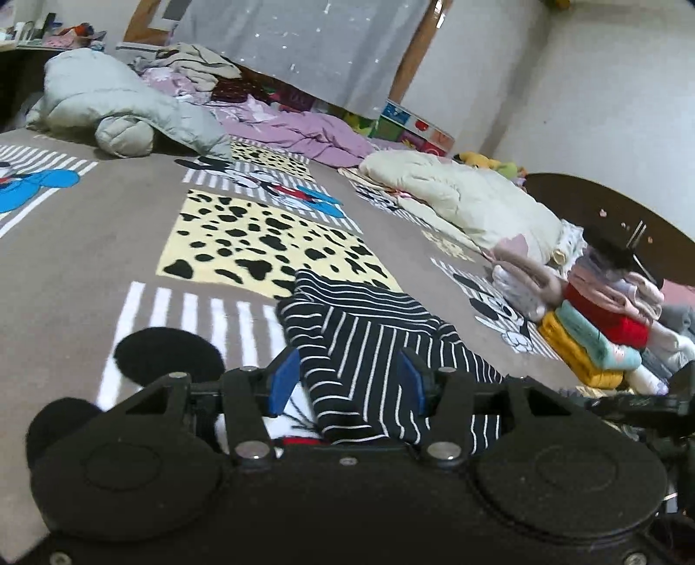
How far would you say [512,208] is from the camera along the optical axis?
3.333ft

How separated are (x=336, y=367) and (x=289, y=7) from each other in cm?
161.8

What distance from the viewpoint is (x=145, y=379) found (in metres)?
0.161

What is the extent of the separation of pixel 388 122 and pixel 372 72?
1.050 ft

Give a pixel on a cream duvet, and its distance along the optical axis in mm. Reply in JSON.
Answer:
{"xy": [456, 196], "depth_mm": 1009}

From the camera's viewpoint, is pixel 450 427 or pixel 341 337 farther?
pixel 341 337

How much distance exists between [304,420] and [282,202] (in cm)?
44.3

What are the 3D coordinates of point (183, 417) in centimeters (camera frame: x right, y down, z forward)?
(-4.3, 3.5, 7.0)

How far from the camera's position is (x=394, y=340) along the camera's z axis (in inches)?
11.54

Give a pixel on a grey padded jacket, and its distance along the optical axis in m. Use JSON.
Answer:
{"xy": [117, 104], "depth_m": 0.402}

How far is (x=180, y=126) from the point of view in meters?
0.545

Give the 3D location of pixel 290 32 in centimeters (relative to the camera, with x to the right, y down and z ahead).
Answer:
(-27.5, -116.2, 117.4)

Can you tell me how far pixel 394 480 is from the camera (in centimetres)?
5.1

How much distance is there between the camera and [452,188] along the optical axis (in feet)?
3.360

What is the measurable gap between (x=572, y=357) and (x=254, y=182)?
715 millimetres

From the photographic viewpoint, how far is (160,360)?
17.9 cm

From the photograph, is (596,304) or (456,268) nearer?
(596,304)

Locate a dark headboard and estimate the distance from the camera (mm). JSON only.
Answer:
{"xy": [608, 209], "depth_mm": 1090}

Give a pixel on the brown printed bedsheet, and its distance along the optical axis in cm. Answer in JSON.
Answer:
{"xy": [87, 244], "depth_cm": 23.0}

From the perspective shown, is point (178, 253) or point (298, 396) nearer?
point (298, 396)

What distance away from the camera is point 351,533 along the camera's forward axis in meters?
0.039
